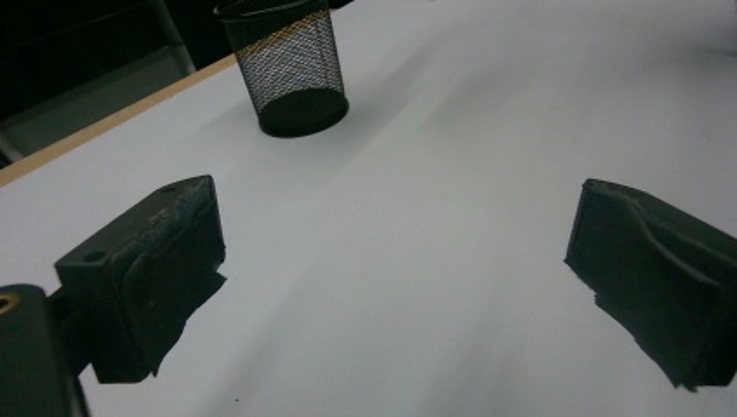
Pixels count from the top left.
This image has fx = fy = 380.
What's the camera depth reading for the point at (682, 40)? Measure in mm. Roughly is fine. About 358 millimeters.
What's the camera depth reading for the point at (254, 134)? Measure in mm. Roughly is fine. About 336 millimeters.
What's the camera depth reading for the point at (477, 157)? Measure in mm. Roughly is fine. About 259 millimeters.
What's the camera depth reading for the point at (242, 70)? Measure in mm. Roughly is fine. About 295 millimeters.
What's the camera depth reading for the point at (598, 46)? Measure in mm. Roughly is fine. About 376 millimeters.
